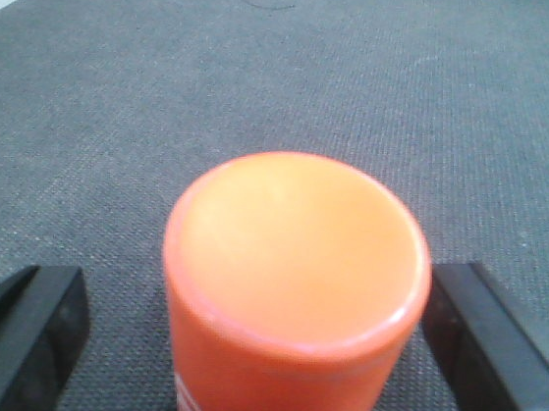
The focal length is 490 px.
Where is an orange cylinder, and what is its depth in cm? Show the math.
Pixel: (298, 261)
Opposite edges: (166, 282), (429, 282)
Span in the image = 429 − 166 = 263 px
Physical span ≈ 4.1 cm
Distance = focal length × physical span ÷ span in the image = 490 × 4.1 ÷ 263 = 7.6 cm
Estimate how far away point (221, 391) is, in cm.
8.0
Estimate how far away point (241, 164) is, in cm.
9.7
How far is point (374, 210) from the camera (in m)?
0.086
